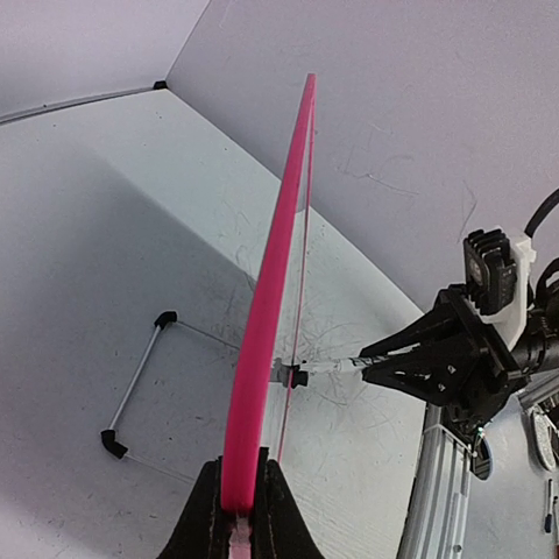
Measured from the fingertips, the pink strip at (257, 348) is 1.7 in away.
